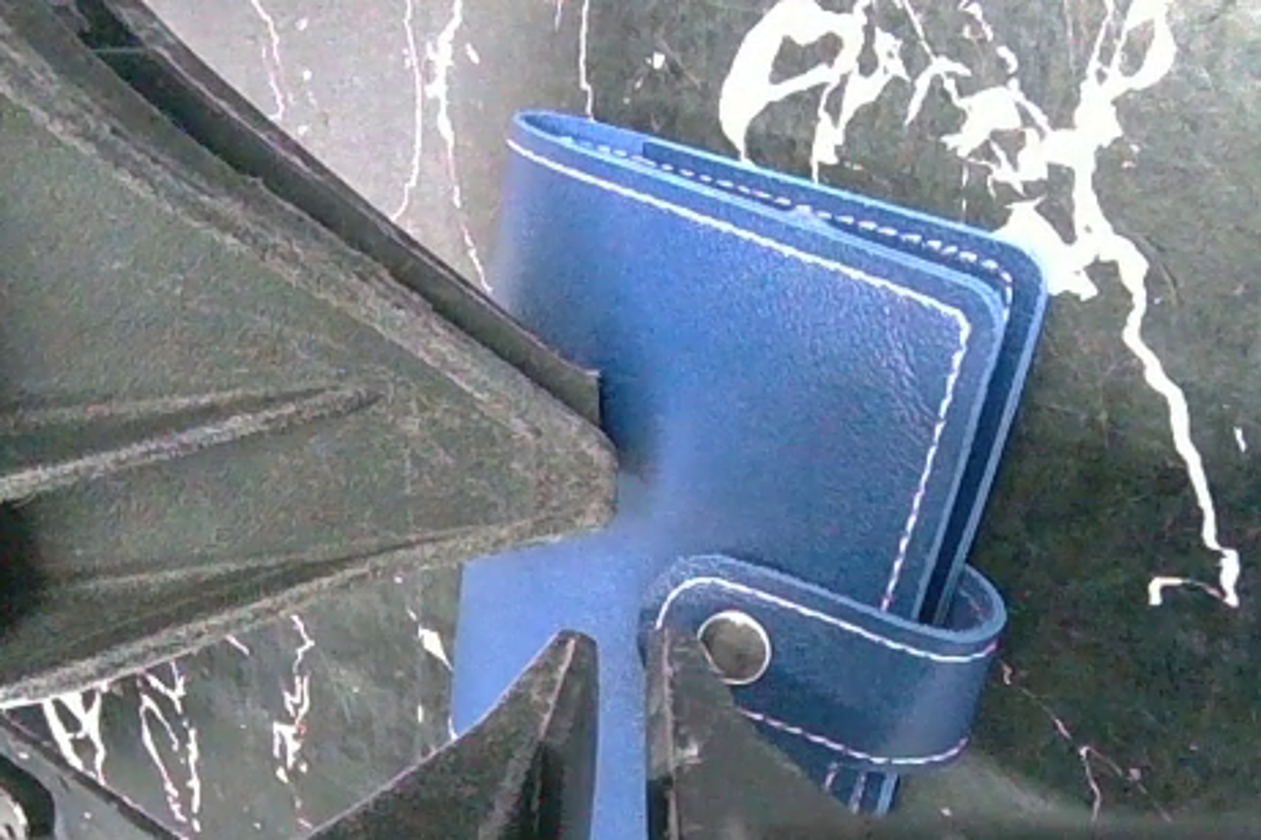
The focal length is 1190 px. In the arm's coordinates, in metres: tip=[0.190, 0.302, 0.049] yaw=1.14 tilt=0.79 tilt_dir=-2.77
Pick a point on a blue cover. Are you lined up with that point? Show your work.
Blue cover: pixel (800, 324)
Going straight down, the gripper lands at: (759, 567)
Offset right in the image ≈ 0.017 m
Offset up in the image ≈ 0.041 m
Image right, in the arm's axes = (cos(yaw), sin(yaw)) = (cos(1.14), sin(1.14)) = (0.418, 0.909)
Image up, in the arm's axes = (-sin(yaw), cos(yaw)) = (-0.909, 0.418)
Move = offset right × image right + offset up × image up = 0.017 × (0.418, 0.909) + 0.041 × (-0.909, 0.418) = (-0.030, 0.033) m
Target = tip + move = (0.190, 0.302) + (-0.030, 0.033) = (0.160, 0.335) m
Distance to move = √((-0.030)² + 0.033²) = 0.045 m
Lined up (within 0.02 m)? 0.045 ≥ 0.02, so no
